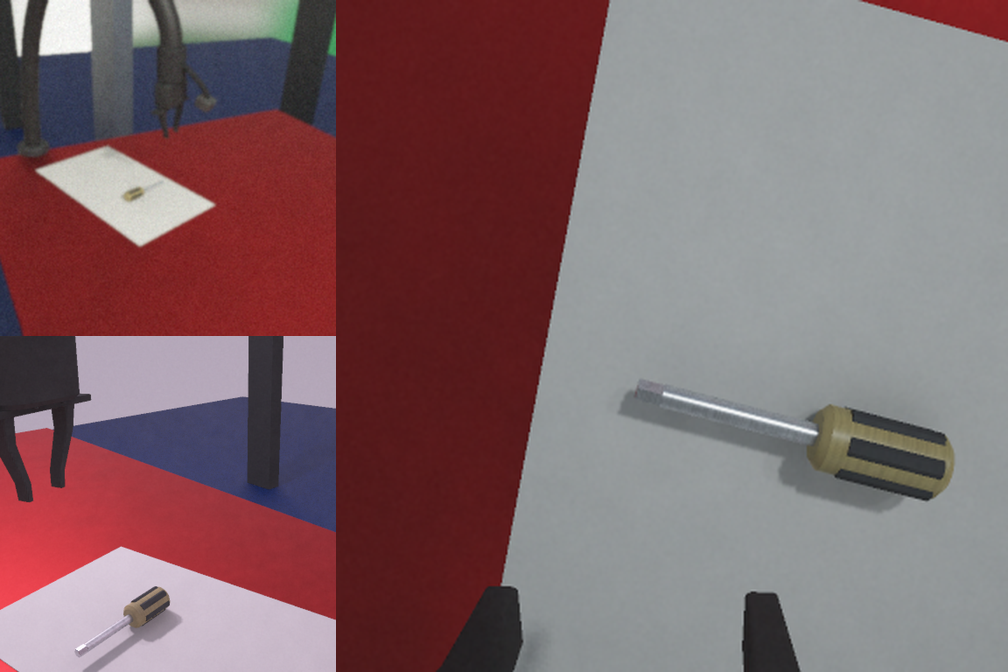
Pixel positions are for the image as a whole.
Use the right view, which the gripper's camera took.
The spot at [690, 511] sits 30.1 centimeters from the camera.
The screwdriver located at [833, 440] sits 25.5 centimeters from the camera.
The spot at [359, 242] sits 27.0 centimeters from the camera.
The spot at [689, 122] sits 24.4 centimeters from the camera.
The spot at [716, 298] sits 26.6 centimeters from the camera.
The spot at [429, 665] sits 34.4 centimeters from the camera.
